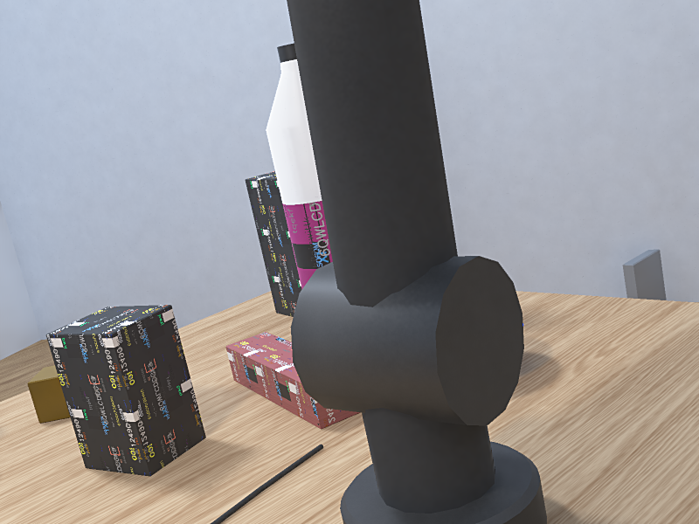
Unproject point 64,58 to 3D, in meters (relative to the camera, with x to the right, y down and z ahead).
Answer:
(-1.446, -1.034, 4.420)

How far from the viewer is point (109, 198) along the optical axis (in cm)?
455.9

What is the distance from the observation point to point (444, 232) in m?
0.46

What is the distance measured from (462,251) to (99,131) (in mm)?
1993

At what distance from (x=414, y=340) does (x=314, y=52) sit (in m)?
0.15

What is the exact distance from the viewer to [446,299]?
17.13 inches

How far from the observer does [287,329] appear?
1011 mm

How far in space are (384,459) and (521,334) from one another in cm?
10.4

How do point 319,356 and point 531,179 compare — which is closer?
point 319,356

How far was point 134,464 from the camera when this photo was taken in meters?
0.69

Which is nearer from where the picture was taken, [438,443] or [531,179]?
[438,443]

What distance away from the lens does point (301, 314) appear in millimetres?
488

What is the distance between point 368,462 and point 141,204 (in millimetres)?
4020

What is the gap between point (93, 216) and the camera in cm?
464.0

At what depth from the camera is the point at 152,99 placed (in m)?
4.26

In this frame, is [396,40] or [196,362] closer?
[396,40]

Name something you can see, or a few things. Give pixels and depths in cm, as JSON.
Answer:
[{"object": "box", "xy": [128, 388], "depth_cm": 67.5}]

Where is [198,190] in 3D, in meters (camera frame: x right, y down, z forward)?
(-0.744, -0.351, 4.302)
